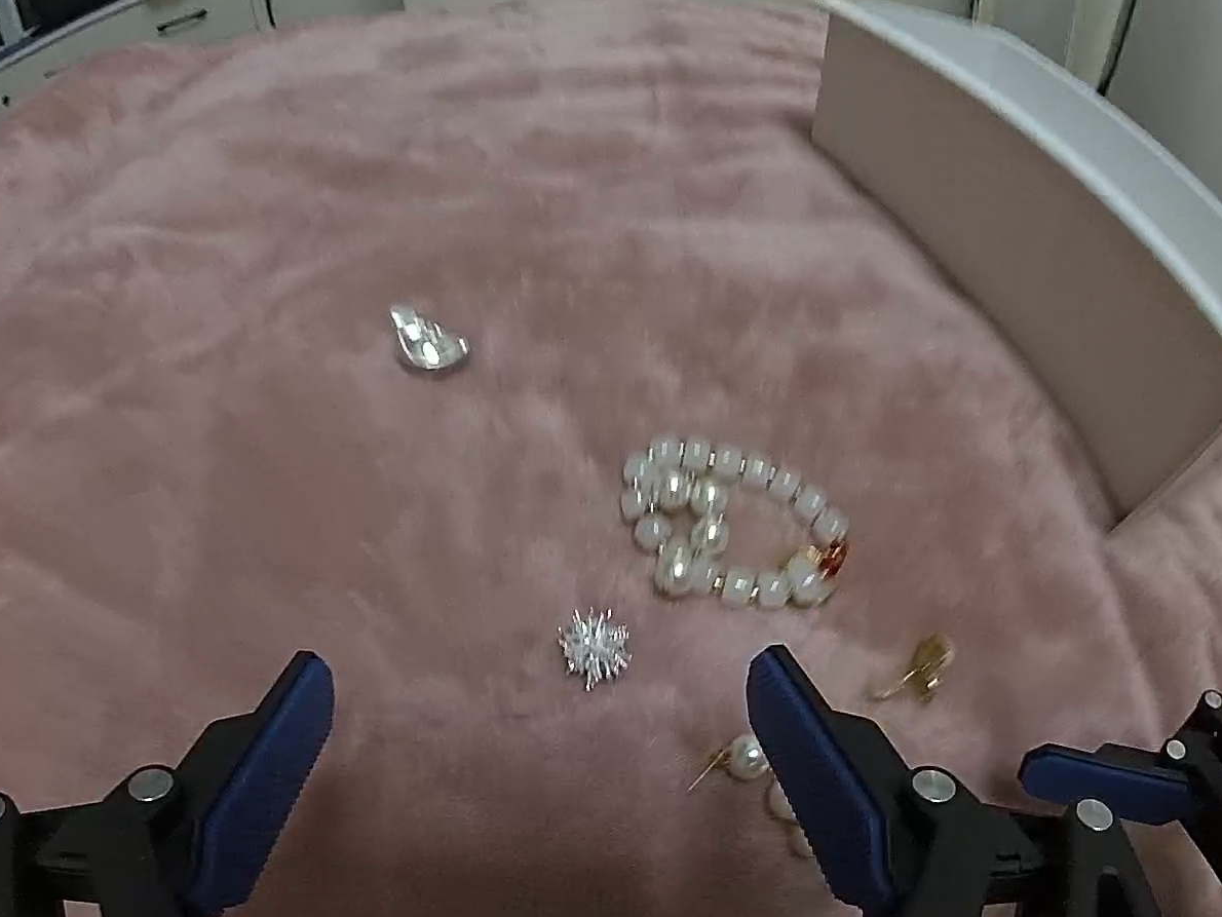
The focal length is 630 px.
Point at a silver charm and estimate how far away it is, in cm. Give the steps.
Location: (427, 342)
Edges: (392, 325), (460, 367)
Span in the image = √((460 - 392)² + (367 - 325)²) = 80 px
Real span ≈ 2.8 cm
Distance = focal length × real span / span in the image = 630 × 2.8 / 80 = 22.1 cm
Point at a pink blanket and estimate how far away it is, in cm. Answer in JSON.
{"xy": [116, 297], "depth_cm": 22.4}
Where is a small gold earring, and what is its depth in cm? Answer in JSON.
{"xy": [919, 666], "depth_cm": 15.6}
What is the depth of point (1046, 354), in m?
0.199
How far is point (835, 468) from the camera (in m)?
0.192
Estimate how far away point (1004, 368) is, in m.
0.209
